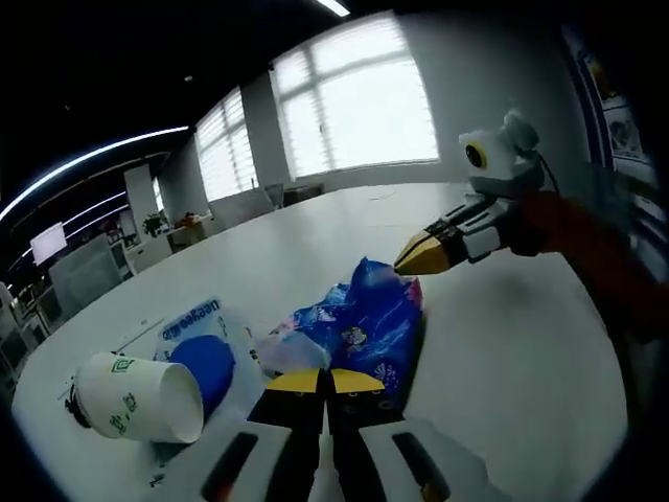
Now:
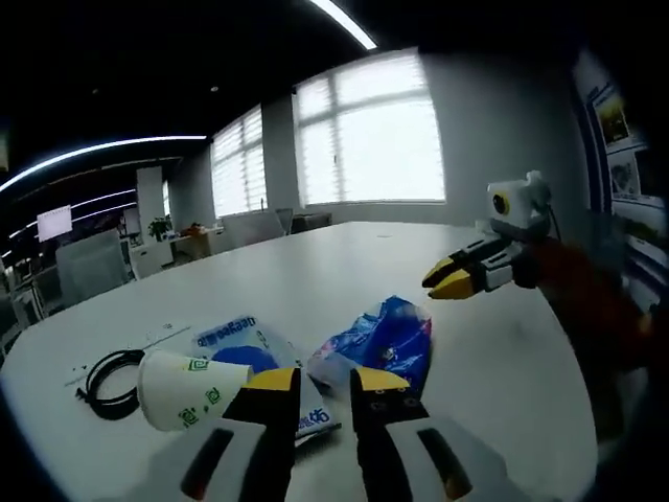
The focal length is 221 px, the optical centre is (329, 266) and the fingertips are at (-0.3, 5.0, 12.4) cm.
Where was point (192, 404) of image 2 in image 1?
[118, 411]
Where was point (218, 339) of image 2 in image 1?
[182, 329]
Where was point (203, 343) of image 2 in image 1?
[168, 336]
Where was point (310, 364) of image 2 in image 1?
[265, 346]
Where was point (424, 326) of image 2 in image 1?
[410, 290]
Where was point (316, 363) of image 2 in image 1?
[272, 345]
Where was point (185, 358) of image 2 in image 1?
[115, 357]
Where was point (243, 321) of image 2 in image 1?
[205, 307]
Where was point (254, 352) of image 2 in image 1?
[212, 342]
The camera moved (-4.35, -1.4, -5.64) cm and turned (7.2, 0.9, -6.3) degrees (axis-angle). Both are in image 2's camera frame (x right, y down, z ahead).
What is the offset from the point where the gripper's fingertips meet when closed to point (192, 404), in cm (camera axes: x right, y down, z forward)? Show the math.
Same point in image 1: (118, 411)
Lens distortion: too large to triangulate
Estimated depth ≈ 10.5 cm
Right of the camera ≈ -9.1 cm
Down from the camera ≈ 9.2 cm
Offset = (right, down, depth) - fingertips = (-9.1, 9.2, 10.5) - (-0.3, 5.0, 12.4) = (-8.8, 4.2, -1.9) cm
Between the fingers? no
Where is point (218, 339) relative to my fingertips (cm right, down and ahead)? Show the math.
Same point in image 1: (182, 329)
Lens distortion: too large to triangulate
Estimated depth ≈ 26.1 cm
Right of the camera ≈ -14.9 cm
Down from the camera ≈ 9.8 cm
Offset = (right, down, depth) - fingertips = (-14.9, 9.8, 26.1) - (-0.3, 5.0, 12.4) = (-14.6, 4.8, 13.7) cm
Between the fingers? no
